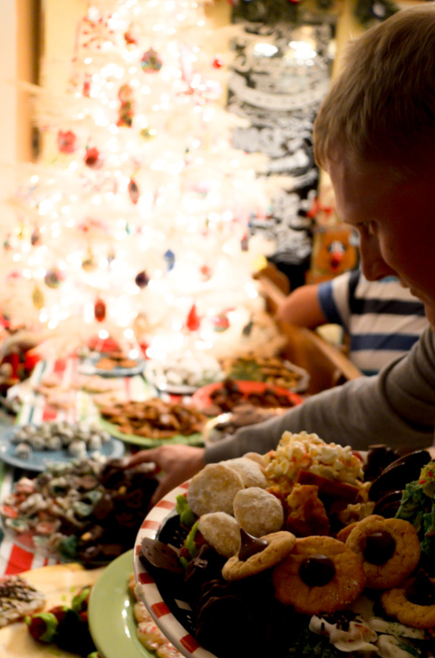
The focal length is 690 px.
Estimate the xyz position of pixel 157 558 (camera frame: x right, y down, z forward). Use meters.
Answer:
(-0.07, 0.27, 0.80)

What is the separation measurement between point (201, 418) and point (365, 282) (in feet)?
2.52

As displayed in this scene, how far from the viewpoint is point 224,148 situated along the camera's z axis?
327 centimetres

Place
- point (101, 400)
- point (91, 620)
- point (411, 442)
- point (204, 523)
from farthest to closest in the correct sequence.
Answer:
point (101, 400) → point (411, 442) → point (91, 620) → point (204, 523)

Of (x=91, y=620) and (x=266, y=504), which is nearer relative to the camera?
(x=266, y=504)

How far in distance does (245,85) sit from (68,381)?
2609 millimetres

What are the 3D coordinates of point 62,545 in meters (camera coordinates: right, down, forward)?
(-0.35, 0.48, 1.52)

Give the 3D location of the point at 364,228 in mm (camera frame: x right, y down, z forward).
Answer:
(193, -131, 920)

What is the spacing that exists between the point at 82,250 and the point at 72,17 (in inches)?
71.7

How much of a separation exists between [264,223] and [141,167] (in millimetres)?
1893

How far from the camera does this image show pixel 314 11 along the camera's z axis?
14.8 ft

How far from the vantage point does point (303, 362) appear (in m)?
3.33

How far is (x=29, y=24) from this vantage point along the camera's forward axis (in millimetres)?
4273

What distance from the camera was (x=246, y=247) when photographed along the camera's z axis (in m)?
3.48

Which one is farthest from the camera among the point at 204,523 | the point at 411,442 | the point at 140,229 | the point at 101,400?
the point at 140,229

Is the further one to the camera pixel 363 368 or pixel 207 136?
pixel 207 136

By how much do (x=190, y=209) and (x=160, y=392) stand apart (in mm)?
894

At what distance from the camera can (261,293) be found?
410cm

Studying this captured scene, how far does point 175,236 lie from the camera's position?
3126mm

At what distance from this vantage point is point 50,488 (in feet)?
5.74

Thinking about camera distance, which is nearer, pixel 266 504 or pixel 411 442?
pixel 266 504

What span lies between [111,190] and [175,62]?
590mm

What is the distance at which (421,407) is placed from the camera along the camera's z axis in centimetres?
128
